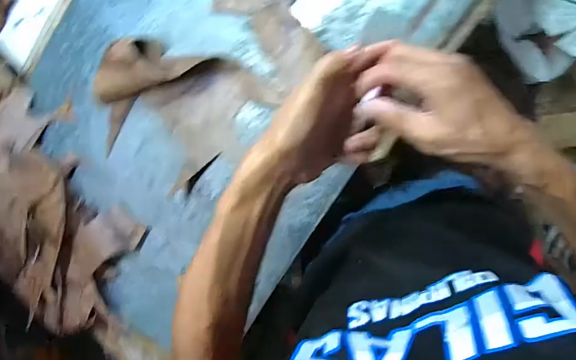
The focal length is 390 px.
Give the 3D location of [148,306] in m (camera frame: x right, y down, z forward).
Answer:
(-0.244, 0.204, 0.596)

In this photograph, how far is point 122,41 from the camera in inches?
20.31

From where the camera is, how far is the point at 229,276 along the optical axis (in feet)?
1.11

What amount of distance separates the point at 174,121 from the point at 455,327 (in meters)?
0.49

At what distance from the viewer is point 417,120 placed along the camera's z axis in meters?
0.27

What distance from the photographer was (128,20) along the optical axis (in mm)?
603

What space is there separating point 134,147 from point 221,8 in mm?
254

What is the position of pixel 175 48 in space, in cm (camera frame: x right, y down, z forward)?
(-18.7, -20.2, 57.2)

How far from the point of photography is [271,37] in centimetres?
51.5

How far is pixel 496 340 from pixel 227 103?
0.46 metres

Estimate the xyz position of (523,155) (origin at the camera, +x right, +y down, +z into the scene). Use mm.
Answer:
(173, -19, 249)

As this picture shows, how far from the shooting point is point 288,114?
28.8cm

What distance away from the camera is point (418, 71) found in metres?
0.27

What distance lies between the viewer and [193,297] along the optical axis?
338 mm

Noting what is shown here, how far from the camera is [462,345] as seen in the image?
0.22 meters
